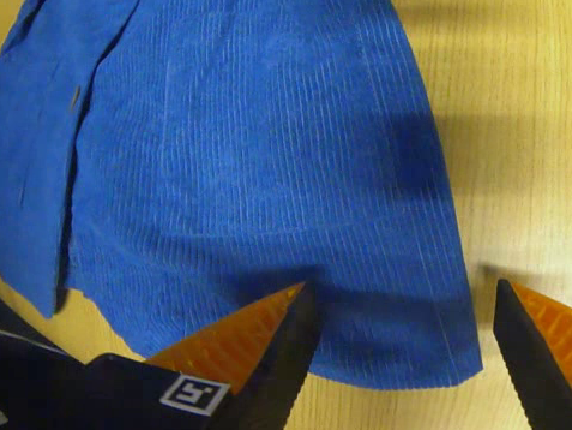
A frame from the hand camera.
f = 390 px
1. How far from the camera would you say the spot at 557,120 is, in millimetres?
Around 128 millimetres.
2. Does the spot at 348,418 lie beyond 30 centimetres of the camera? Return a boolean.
false
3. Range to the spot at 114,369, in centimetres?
It's about 9.1 centimetres away.
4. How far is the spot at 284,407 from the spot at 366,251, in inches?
I'd say 3.1 inches.
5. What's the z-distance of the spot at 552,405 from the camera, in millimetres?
Looks like 74 millimetres.
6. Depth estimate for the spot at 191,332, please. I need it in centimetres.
Approximately 18.4 centimetres.
